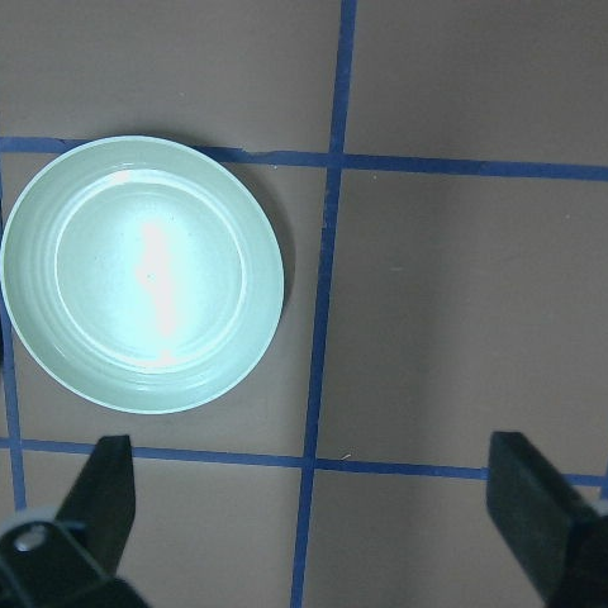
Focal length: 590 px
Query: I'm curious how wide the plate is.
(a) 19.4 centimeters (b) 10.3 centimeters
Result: (a)
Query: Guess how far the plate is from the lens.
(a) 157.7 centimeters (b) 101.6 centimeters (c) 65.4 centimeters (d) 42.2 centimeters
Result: (d)
